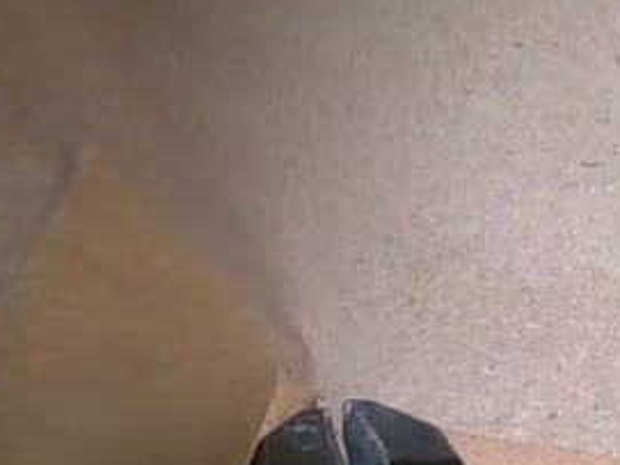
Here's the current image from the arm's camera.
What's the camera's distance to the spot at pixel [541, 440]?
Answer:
11.4 centimetres
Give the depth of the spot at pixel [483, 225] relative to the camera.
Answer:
11.5 centimetres
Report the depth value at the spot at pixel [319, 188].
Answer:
12.2 centimetres
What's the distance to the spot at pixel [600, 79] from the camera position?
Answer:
12.1 centimetres
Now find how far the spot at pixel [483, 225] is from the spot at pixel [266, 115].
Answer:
3.4 centimetres
